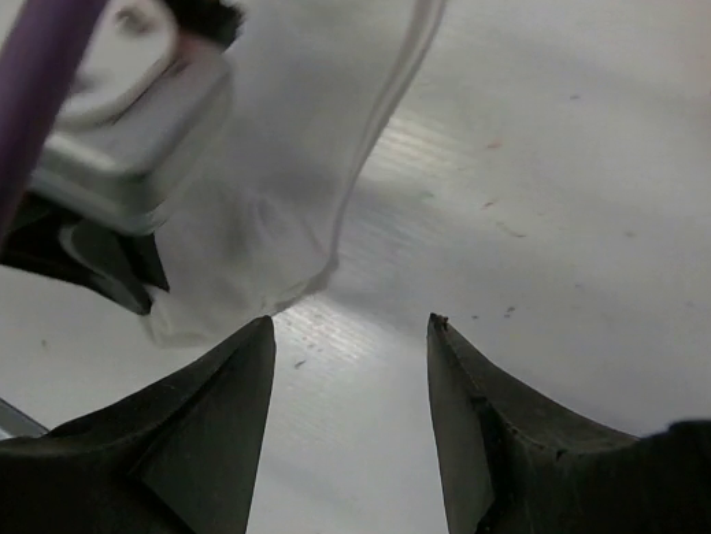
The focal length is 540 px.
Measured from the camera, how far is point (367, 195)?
272 millimetres

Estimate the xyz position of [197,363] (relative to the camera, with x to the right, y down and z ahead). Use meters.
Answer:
(-0.032, 0.020, 0.111)

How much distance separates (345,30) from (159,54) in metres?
0.187

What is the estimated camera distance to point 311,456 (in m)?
0.281

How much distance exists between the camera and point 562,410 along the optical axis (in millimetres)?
85

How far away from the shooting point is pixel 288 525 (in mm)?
285

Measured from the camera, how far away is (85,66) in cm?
10.4

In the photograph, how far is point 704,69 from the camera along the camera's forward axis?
23.0 centimetres

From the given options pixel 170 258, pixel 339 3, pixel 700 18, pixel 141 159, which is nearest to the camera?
pixel 141 159

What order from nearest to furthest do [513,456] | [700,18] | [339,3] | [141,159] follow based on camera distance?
[513,456] < [141,159] < [700,18] < [339,3]

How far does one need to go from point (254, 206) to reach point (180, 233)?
0.047 m

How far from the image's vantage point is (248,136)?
290 mm

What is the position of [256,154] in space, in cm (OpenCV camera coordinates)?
(-5.3, -6.0, 28.9)

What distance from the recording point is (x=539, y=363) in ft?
0.819

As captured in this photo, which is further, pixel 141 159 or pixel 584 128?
pixel 584 128

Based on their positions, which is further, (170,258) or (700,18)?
(170,258)

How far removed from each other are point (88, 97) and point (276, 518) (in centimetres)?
24.9

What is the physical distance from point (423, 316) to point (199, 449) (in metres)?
0.187

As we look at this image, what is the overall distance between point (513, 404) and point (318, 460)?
0.701 ft

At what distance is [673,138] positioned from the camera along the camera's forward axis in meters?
0.233

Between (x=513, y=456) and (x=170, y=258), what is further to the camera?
(x=170, y=258)

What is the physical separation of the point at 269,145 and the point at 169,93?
0.181 meters

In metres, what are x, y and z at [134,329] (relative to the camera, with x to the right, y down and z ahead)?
(-0.126, 0.036, 0.310)
